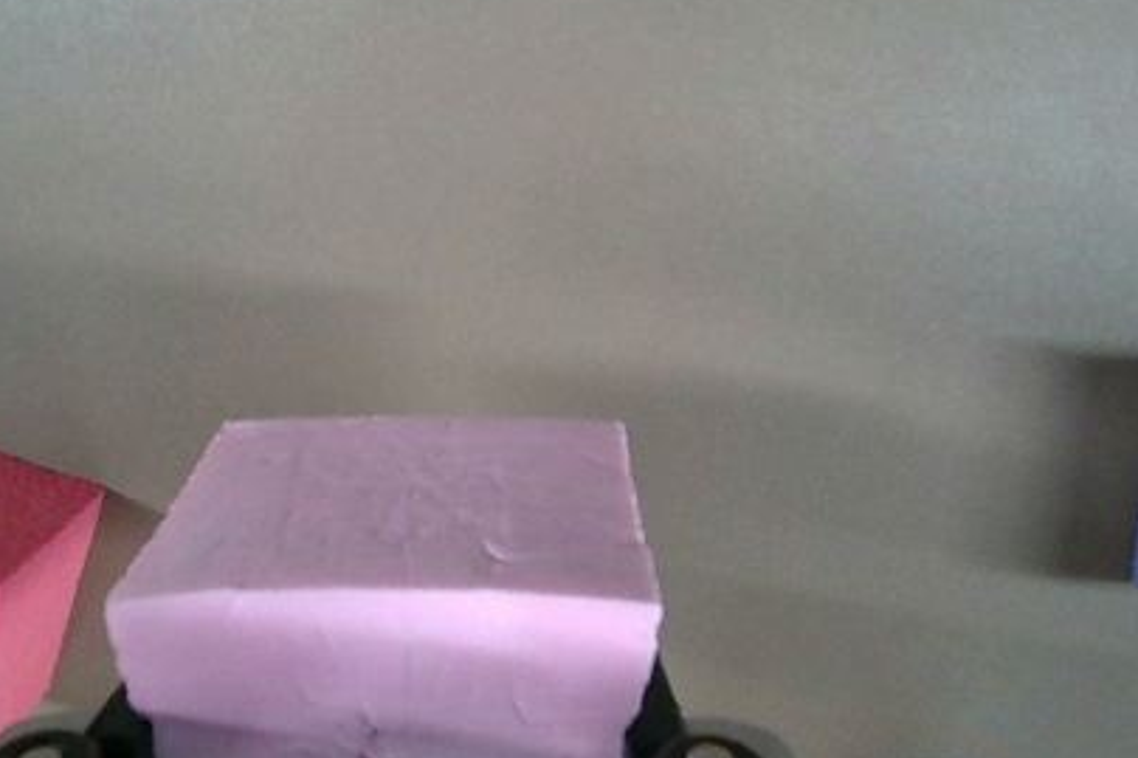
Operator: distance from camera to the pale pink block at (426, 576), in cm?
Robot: 12.4
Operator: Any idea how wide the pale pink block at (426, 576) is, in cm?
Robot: 6.1
